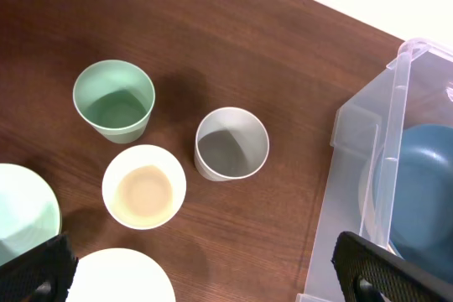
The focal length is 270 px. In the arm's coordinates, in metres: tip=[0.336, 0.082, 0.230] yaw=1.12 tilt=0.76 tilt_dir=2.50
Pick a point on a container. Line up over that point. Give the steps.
Container: pixel (419, 93)
Spot straight below the gripper: (170, 236)
Offset right in the picture ≈ 0.308 m
Offset up in the picture ≈ 0.177 m
Picture right, in the arm's axes = (cos(yaw), sin(yaw)) = (cos(1.12), sin(1.12)) = (0.436, 0.900)
Picture up, in the arm's axes = (-sin(yaw), cos(yaw)) = (-0.900, 0.436)
Move = offset right * picture right + offset up * picture up = 0.308 * (0.436, 0.900) + 0.177 * (-0.900, 0.436) = (-0.025, 0.354) m
New position = tip + move = (0.336, 0.082) + (-0.025, 0.354) = (0.311, 0.436) m
Distance to move = sqrt((-0.025)^2 + 0.354^2) = 0.355 m
Already lined up (within 0.02 m)? 0.355 >= 0.02, so no
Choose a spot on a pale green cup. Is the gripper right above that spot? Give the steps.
Pale green cup: pixel (114, 93)
Spot straight below the gripper: (170, 236)
Offset right in the picture ≈ -0.075 m
Offset up in the picture ≈ 0.164 m
Picture right, in the arm's axes = (cos(yaw), sin(yaw)) = (cos(1.12), sin(1.12)) = (0.436, 0.900)
Picture up, in the arm's axes = (-sin(yaw), cos(yaw)) = (-0.900, 0.436)
Move = offset right * picture right + offset up * picture up = -0.075 * (0.436, 0.900) + 0.164 * (-0.900, 0.436) = (-0.180, 0.004) m
New position = tip + move = (0.336, 0.082) + (-0.180, 0.004) = (0.156, 0.086) m
Distance to move = sqrt((-0.180)^2 + 0.004^2) = 0.180 m
Lined up (within 0.02 m)? 0.180 >= 0.02, so no
